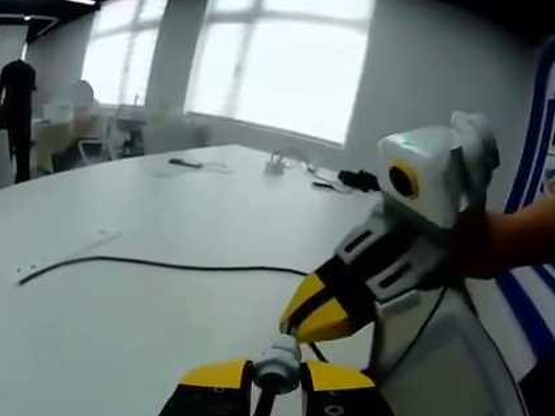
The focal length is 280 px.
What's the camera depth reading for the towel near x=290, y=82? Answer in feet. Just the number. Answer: no towel in view
So how far is point x=144, y=104 from the white gland near x=274, y=365? Answer in feet. Just the number. Answer: 12.8
